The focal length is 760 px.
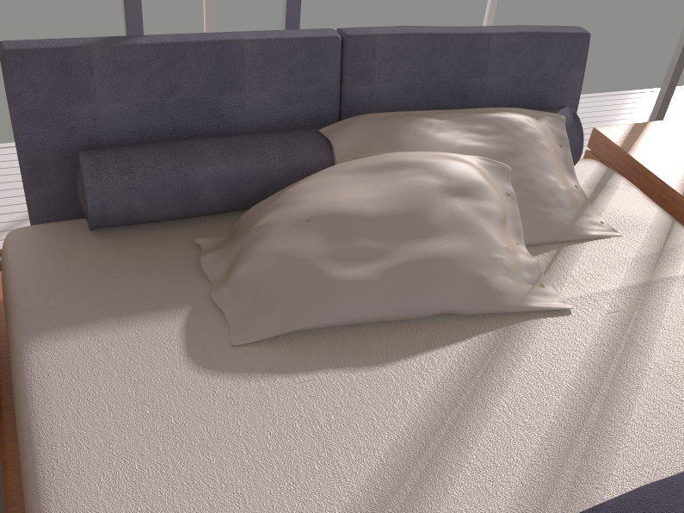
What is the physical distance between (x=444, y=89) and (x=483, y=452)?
1.17 meters

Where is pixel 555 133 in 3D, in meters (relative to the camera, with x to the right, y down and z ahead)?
(0.63, -0.36, 2.24)

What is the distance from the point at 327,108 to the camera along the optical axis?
2.13 metres

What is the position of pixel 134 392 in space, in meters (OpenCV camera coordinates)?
(-0.40, 0.26, 1.50)

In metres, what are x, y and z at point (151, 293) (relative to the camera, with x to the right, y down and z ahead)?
(-0.43, 0.08, 1.74)

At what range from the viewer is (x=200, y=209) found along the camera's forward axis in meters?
1.93

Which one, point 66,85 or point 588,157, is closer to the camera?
point 66,85

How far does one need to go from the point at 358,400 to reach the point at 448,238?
469mm

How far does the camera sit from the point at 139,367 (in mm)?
1553

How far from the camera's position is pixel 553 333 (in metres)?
1.76

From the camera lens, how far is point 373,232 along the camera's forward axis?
1.74 m

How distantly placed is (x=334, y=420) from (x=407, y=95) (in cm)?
109

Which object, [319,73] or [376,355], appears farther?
[319,73]

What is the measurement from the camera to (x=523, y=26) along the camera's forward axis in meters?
2.32

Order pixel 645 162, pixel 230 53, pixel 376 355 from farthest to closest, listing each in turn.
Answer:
pixel 645 162 > pixel 230 53 > pixel 376 355

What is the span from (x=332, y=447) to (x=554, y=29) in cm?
154

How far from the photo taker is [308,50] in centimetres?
204

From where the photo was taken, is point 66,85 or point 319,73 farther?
point 319,73

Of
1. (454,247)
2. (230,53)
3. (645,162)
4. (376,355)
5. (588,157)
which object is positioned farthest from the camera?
(588,157)

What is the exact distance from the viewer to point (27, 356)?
5.11ft

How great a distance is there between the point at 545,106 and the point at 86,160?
4.60 feet

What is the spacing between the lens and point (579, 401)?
5.20ft

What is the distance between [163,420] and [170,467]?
11cm
